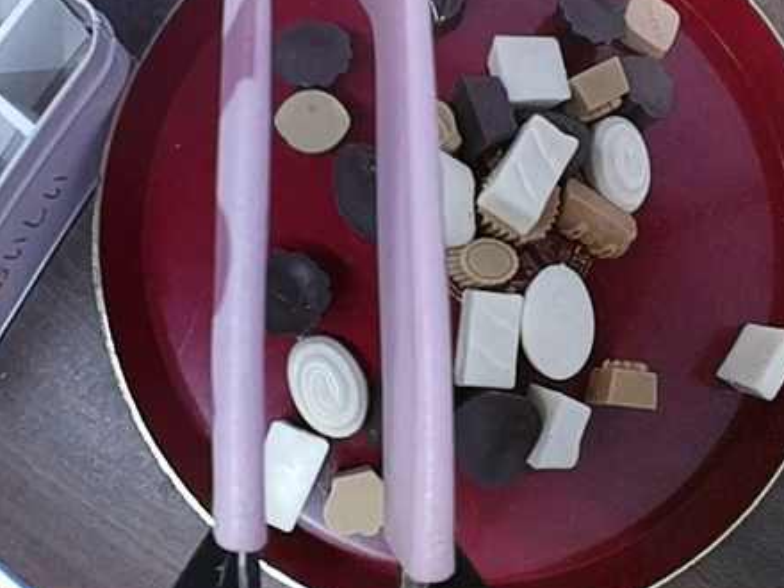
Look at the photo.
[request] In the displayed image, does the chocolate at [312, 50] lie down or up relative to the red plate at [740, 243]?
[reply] up
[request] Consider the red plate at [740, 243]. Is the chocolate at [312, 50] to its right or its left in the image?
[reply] left
